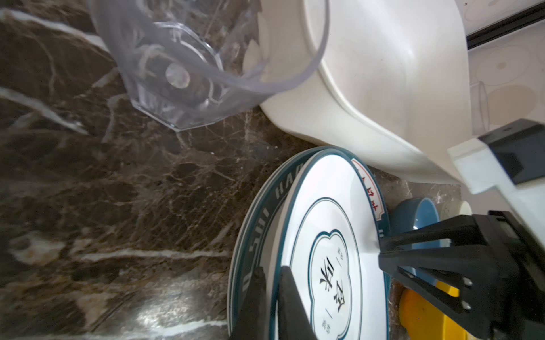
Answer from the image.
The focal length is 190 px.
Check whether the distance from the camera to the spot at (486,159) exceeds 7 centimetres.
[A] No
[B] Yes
[B] Yes
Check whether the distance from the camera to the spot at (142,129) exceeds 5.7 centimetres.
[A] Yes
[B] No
[A] Yes
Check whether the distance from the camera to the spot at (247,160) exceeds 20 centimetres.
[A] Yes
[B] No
[B] No
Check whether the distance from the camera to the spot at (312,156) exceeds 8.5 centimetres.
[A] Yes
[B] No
[A] Yes
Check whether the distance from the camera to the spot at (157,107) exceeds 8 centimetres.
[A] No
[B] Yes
[B] Yes
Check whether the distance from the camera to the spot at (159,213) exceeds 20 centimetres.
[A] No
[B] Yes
[A] No
